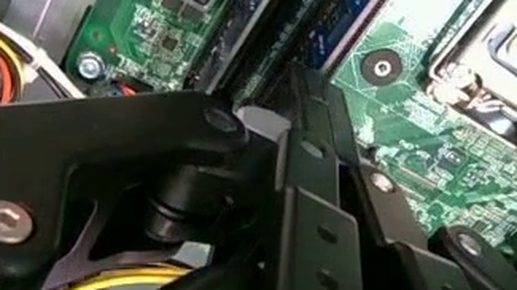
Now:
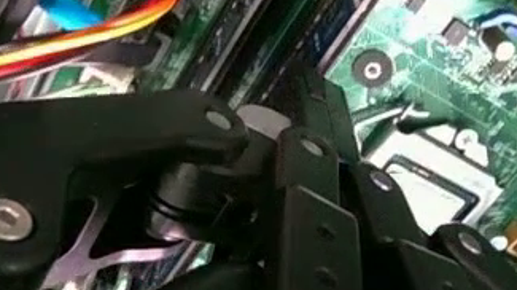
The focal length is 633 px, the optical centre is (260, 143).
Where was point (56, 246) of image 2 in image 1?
on the gripper
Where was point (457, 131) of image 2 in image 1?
out of view
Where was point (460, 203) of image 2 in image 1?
out of view
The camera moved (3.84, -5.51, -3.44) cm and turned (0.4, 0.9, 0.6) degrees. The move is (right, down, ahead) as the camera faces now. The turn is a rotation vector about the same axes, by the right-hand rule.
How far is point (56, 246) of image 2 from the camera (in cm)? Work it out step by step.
Same point in image 1: it moves with the camera, so can't triangulate
Depth ≈ 7.5 cm
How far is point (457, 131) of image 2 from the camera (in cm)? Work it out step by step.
Same point in image 1: out of view, so can't triangulate
Depth ≈ 19.8 cm
